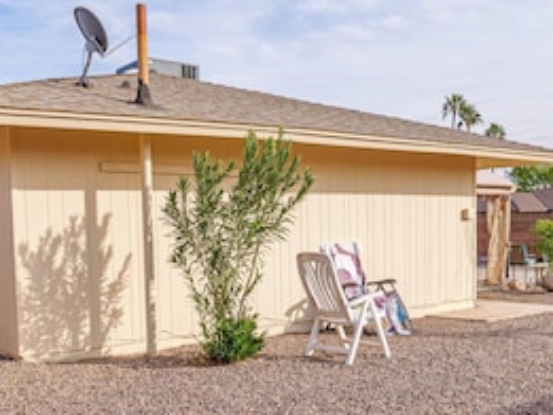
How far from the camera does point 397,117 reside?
38.6 ft

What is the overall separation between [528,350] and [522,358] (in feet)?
1.62

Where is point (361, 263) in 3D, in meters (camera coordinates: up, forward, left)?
(-0.67, 8.34, -0.99)

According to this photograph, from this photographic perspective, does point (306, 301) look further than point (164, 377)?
Yes

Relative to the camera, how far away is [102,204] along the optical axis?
698 cm

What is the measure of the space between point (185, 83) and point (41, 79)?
2.41 meters

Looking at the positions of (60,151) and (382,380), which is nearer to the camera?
(382,380)

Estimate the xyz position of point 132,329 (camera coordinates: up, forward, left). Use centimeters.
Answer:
(-125, 708, 148)

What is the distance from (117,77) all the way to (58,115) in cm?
378

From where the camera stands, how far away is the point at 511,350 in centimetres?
701

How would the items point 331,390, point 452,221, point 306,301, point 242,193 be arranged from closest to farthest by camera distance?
point 331,390
point 242,193
point 306,301
point 452,221

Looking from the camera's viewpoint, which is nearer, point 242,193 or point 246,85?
point 242,193

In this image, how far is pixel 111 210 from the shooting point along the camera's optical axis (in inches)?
277

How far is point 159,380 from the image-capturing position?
577cm

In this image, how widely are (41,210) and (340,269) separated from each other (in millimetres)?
3069

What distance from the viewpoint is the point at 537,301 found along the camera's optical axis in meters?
11.5

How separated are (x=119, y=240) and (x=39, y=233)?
0.82 meters

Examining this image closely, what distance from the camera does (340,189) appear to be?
8904 mm

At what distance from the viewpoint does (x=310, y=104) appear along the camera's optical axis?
10.9m

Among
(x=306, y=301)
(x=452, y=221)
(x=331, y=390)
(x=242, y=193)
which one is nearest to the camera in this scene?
(x=331, y=390)

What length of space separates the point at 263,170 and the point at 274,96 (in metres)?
4.90

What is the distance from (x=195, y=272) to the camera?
732 cm

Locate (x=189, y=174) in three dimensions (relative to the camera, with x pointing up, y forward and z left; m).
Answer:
(0.34, 7.65, 0.94)
